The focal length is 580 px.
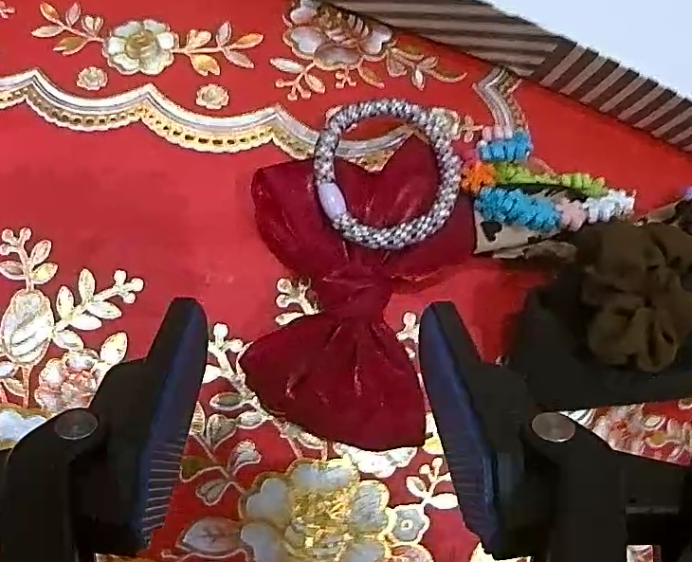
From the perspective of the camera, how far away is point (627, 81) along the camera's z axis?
222 millimetres

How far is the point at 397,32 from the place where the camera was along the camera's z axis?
23.9cm

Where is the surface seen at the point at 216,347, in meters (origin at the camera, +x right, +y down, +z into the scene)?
(-0.044, 0.023, 0.196)

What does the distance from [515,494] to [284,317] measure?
0.14 metres

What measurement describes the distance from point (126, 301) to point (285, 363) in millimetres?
61

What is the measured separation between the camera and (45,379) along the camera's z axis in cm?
18.1

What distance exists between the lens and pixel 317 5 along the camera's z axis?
0.23m

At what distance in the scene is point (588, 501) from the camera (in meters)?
0.07

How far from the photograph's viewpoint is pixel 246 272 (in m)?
0.20

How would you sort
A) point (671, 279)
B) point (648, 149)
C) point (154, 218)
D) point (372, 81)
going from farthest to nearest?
1. point (648, 149)
2. point (372, 81)
3. point (154, 218)
4. point (671, 279)

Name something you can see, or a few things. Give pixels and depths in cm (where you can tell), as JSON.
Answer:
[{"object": "brown scrunchie", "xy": [631, 299], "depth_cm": 17.0}, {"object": "dark red velvet bow", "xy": [347, 309], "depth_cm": 18.9}, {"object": "silver bead bracelet", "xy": [390, 186]}]

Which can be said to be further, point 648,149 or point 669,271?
point 648,149

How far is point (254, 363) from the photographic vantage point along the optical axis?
6.93 inches

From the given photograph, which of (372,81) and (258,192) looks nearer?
(258,192)

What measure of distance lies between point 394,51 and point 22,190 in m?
0.16

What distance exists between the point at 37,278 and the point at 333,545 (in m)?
0.14

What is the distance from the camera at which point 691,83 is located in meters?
0.27

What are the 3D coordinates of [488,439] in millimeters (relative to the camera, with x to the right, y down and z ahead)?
(21, 24, 84)
